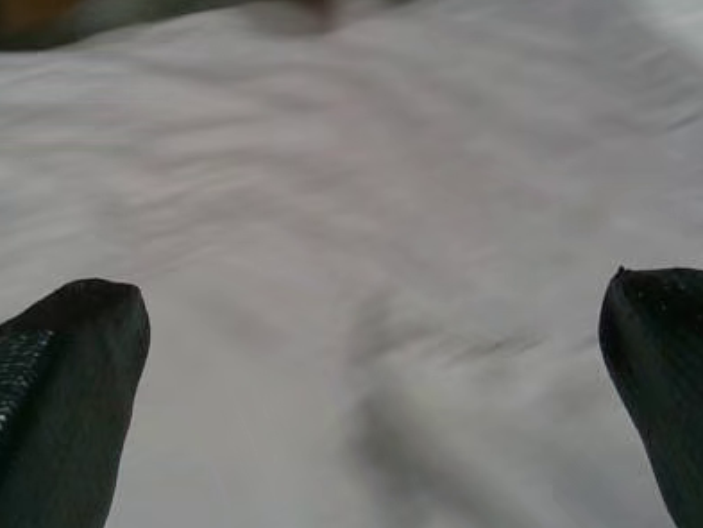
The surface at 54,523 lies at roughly 2.8 inches from the camera.
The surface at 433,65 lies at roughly 34.8 inches from the camera.
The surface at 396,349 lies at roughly 16.2 inches from the camera.
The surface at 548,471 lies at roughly 14.0 inches from the camera.
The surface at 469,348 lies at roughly 16.9 inches from the camera.
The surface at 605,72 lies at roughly 32.2 inches from the camera.
